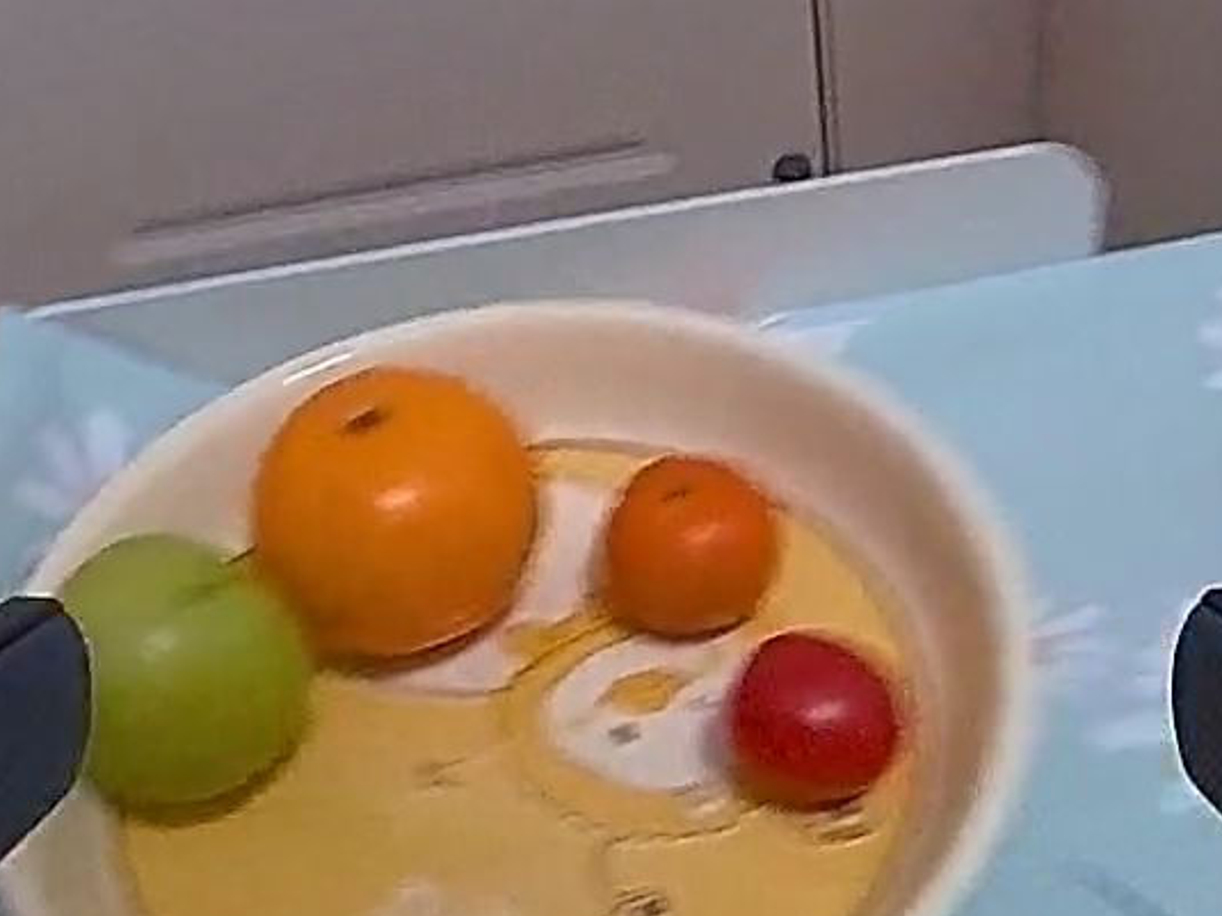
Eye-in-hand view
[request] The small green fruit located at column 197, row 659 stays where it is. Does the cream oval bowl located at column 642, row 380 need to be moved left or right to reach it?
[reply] left
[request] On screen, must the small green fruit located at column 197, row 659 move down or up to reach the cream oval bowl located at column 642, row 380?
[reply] up
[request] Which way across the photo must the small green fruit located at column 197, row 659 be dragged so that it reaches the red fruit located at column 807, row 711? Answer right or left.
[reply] right
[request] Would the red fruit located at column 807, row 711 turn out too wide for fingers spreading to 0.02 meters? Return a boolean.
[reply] true
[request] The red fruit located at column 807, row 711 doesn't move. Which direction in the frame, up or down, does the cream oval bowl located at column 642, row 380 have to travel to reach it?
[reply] down
